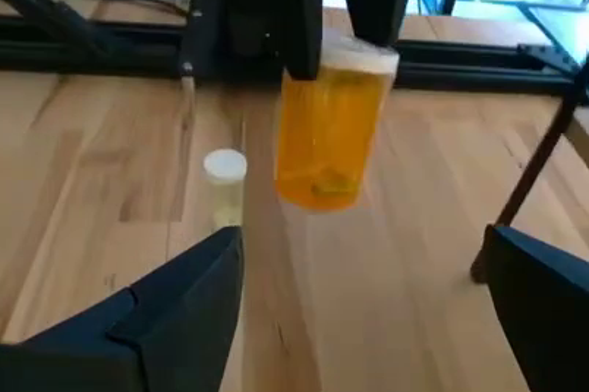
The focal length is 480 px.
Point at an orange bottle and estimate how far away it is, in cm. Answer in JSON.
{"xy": [331, 104], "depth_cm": 18.6}
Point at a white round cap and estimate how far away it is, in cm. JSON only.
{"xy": [223, 163], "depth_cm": 29.8}
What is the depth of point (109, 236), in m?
0.316
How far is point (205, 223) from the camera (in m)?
0.335
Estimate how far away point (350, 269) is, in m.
0.323
